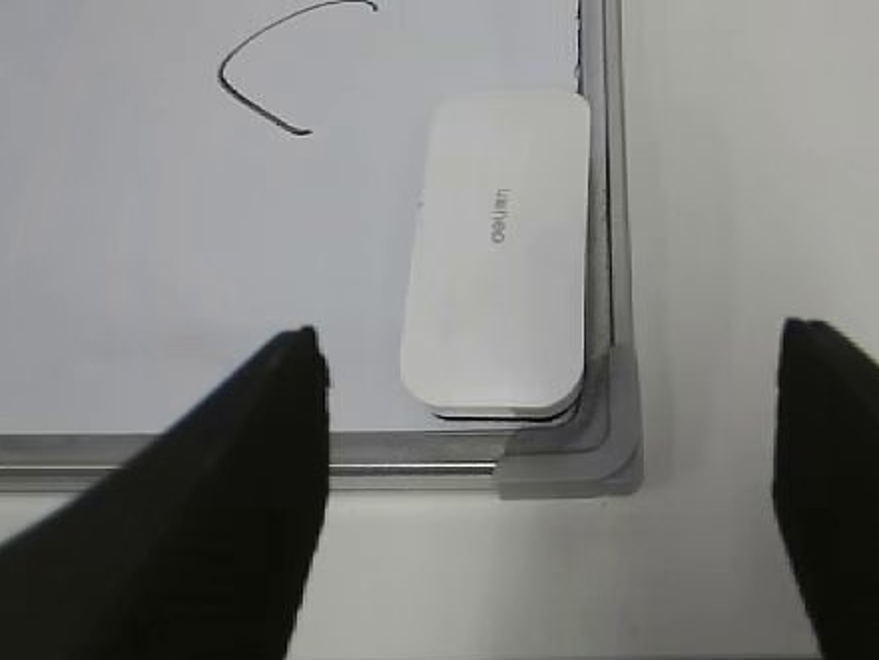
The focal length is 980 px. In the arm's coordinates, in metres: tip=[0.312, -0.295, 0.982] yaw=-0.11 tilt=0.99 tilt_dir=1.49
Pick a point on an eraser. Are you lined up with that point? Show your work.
Eraser: pixel (495, 254)
Spot straight below the gripper: (566, 638)
Offset right in the picture ≈ -0.023 m
Offset up in the picture ≈ 0.122 m
Picture right, in the arm's axes = (cos(yaw), sin(yaw)) = (cos(-0.11), sin(-0.11)) = (0.994, -0.110)
Picture up, in the arm's axes = (-sin(yaw), cos(yaw)) = (0.110, 0.994)
Move = offset right × picture right + offset up × picture up = -0.023 × (0.994, -0.110) + 0.122 × (0.110, 0.994) = (-0.009, 0.124) m
Goal = tip + move = (0.312, -0.295) + (-0.009, 0.124) = (0.303, -0.171) m
Distance to move = √((-0.009)² + 0.124²) = 0.124 m
Lined up (within 0.02 m)? 0.124 ≥ 0.02, so no
